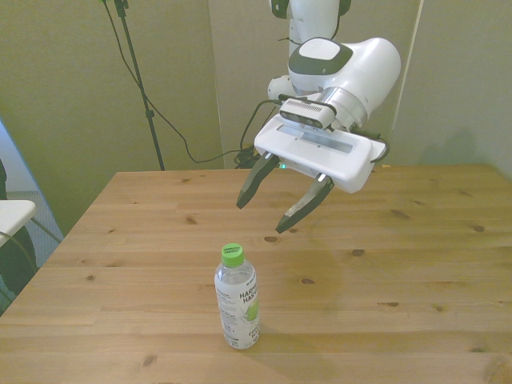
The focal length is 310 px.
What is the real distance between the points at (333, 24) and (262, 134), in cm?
31.3
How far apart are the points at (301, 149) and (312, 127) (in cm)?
3.9
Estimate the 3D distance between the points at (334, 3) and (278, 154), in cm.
36.5
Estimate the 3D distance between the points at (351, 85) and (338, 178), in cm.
15.6
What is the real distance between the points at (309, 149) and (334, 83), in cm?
11.4
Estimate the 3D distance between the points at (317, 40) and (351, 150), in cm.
21.4
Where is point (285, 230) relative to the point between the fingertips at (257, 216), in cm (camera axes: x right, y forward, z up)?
3.9, -2.5, -1.8
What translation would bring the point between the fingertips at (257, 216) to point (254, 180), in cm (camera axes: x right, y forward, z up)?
-0.5, 2.9, 5.4
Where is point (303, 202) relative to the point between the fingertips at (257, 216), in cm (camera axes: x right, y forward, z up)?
6.3, -3.4, 2.1
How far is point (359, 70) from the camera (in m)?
0.471
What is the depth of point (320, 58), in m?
0.489
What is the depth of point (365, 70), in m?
0.468
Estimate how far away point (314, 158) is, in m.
0.447
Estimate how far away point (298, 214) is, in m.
0.431
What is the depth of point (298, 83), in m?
0.528
